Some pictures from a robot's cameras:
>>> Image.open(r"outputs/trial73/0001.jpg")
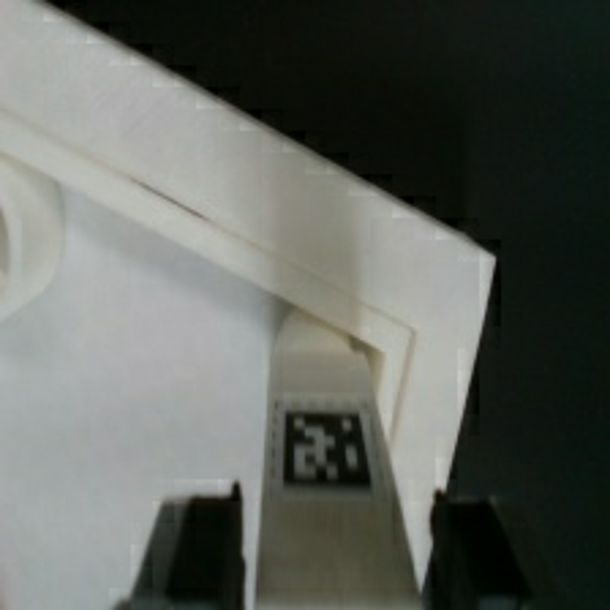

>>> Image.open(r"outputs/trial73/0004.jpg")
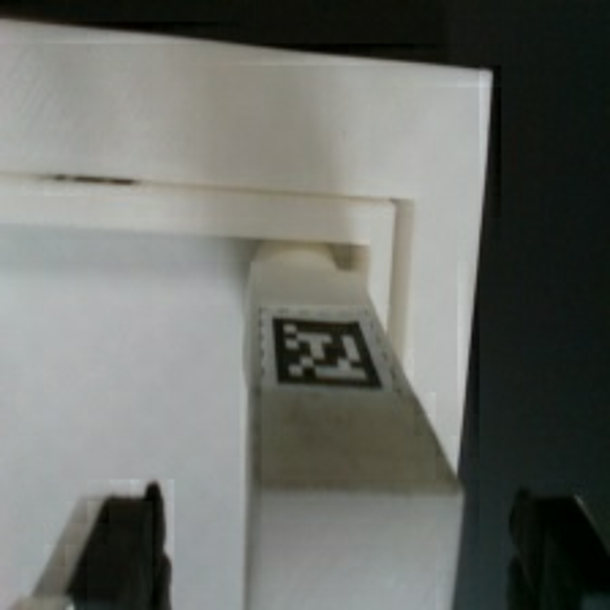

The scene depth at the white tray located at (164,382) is 14.6 centimetres.
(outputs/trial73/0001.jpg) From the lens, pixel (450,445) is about 14.8 centimetres away.
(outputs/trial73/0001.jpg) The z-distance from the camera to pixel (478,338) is 14.4 centimetres.
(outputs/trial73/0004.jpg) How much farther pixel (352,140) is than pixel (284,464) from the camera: 5.4 centimetres.
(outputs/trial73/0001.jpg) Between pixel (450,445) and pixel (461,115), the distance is 6.9 centimetres.
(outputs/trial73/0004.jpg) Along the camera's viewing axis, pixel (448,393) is 13.1 centimetres out.
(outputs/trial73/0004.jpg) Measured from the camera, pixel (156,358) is 14.4 centimetres away.
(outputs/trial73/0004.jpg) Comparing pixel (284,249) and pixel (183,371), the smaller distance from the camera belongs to pixel (284,249).
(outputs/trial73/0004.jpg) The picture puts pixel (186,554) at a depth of 15.8 centimetres.
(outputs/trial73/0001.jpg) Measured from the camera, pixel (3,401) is 16.9 centimetres away.
